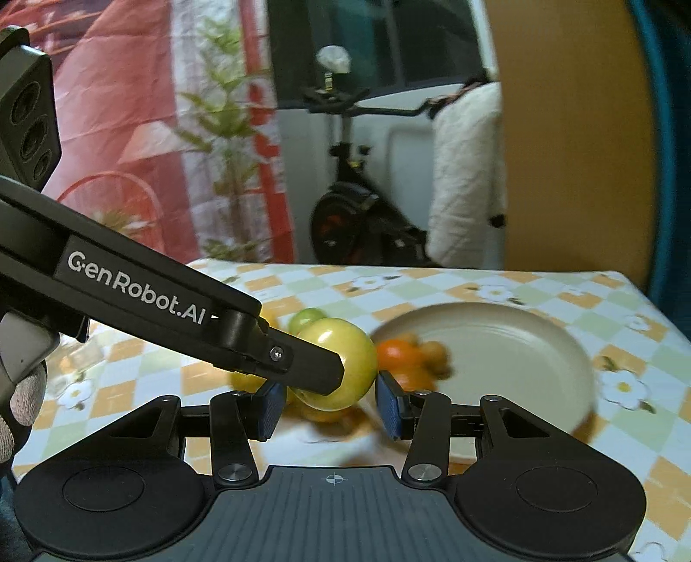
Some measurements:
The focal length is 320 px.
1. Of pixel column 549, row 221 and pixel column 312, row 134, which has the smaller depth?
pixel column 549, row 221
2. Find which of pixel column 309, row 143 and pixel column 413, row 139 lies farther from the camera.
pixel column 309, row 143
3. i need the depth for pixel column 380, row 74
No need to be exact.
4 ft
4. What's the depth to pixel column 350, row 170? No need to be exact.
4 ft
5. Is pixel column 527, row 254 nearer than 0.9 ft to the camera or not?
no
